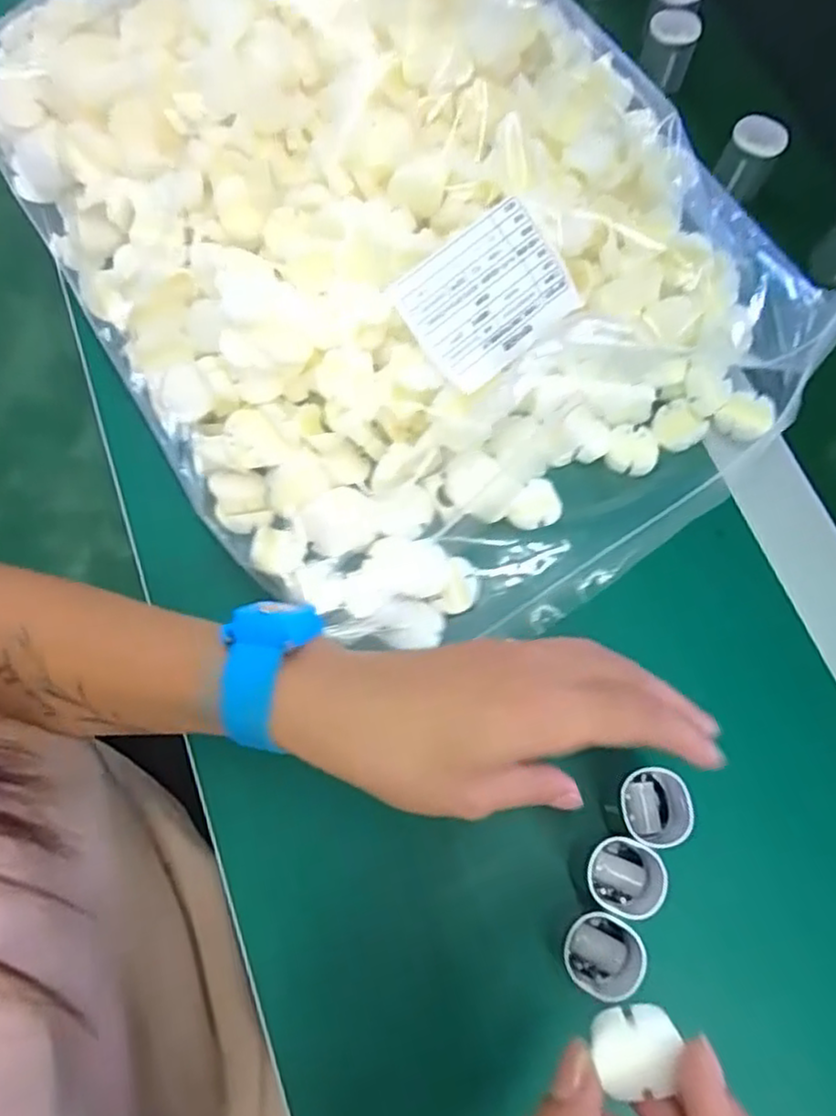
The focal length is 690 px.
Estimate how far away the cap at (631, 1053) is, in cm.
20.7
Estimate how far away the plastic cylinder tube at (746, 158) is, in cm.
41.0
